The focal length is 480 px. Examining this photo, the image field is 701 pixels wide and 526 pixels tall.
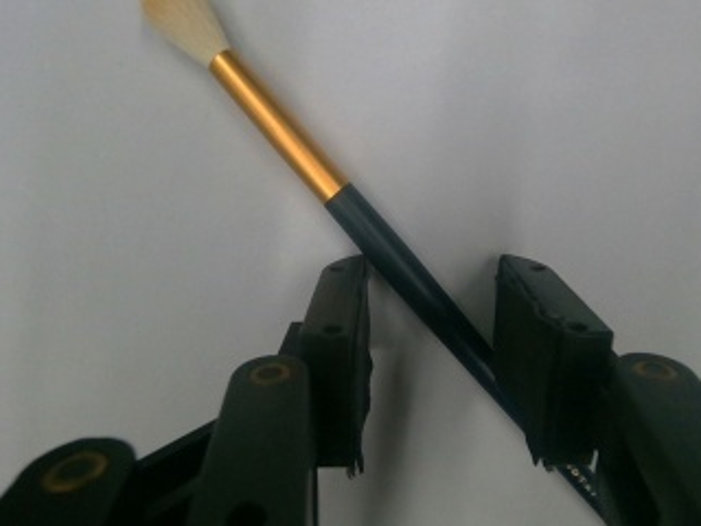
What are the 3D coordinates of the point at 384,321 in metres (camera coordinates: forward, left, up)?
(0.112, -0.008, -0.014)

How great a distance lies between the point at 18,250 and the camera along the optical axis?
11.7 cm

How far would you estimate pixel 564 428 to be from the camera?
0.07 m

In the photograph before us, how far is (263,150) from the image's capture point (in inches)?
4.22

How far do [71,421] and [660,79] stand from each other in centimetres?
15.9

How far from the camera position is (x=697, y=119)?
0.317ft

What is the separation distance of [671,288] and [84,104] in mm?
138

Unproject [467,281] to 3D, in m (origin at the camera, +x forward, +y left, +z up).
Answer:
(0.108, -0.027, -0.004)

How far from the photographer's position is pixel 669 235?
10.2 centimetres

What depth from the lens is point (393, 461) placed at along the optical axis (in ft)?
0.39

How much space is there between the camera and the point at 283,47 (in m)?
0.10

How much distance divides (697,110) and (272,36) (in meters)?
0.09

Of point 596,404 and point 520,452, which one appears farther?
point 520,452

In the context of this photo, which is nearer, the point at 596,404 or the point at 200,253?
the point at 596,404

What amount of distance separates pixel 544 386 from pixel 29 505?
0.206 ft

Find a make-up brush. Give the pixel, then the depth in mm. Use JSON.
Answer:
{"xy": [279, 126], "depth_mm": 101}

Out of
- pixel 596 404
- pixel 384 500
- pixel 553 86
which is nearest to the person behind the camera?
pixel 596 404

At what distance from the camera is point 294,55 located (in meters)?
0.10
